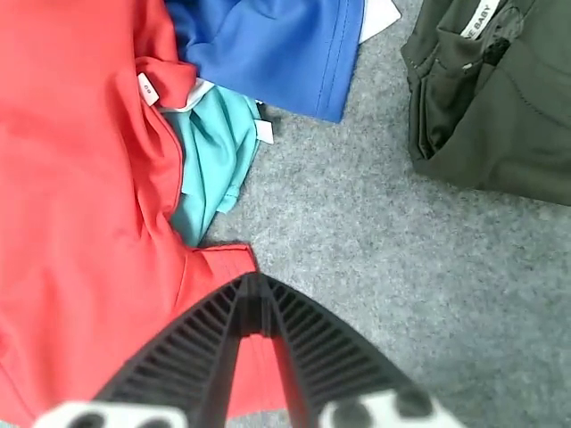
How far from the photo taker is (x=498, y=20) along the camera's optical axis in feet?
0.721

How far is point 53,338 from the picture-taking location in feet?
0.840

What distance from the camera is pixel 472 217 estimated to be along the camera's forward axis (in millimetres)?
239

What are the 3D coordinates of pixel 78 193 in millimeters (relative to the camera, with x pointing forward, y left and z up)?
(236, 120, 13)

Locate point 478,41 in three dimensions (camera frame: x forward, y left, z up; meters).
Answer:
(0.221, -0.106, 0.095)

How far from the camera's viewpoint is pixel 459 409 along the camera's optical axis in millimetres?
231

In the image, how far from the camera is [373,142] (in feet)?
0.804

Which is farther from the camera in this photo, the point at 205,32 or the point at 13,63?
the point at 205,32

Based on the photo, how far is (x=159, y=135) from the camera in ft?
0.746

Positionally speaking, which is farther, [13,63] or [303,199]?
[303,199]

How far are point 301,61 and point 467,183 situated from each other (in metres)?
0.119

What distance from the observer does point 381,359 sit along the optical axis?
8.9cm

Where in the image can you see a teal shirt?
[210, 160]

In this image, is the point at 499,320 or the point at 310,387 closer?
the point at 310,387

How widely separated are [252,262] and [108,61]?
5.30 inches

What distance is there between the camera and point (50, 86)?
0.199 m

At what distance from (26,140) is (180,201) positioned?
0.089m

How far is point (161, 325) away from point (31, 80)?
150 mm
